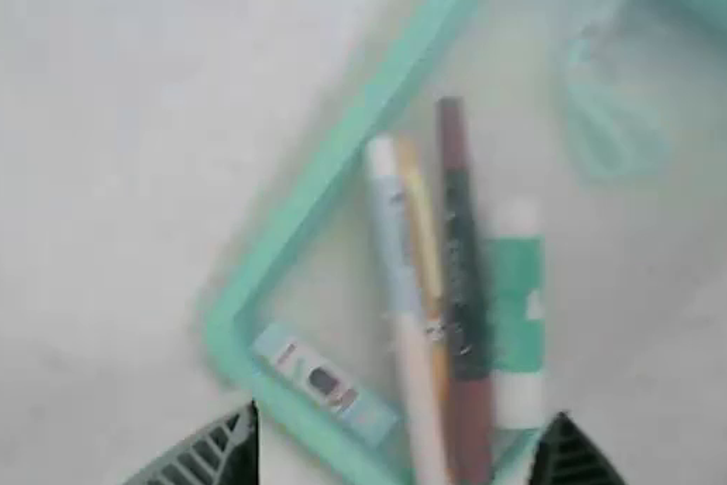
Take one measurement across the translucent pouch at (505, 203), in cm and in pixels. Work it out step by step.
True span ≈ 13.9 cm
Edge pixels: (353, 91), (663, 320)
Span in pixels = sqrt((663 - 353)^2 + (320 - 91)^2) = 385 px
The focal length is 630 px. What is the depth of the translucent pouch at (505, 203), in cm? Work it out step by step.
Depth = focal length * true span / span in pixels = 630 * 13.9 / 385 = 22.7 cm
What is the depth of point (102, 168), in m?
0.25
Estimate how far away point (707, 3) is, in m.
0.21
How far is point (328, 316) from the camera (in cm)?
24.7
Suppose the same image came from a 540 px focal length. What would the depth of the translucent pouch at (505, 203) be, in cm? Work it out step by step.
Depth = focal length * true span / span in pixels = 540 * 13.9 / 385 = 19.5 cm
